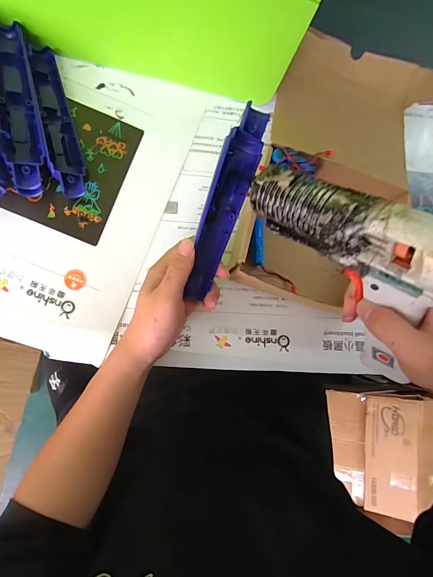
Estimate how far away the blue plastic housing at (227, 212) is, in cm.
30.1
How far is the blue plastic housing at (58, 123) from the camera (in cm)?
35.6
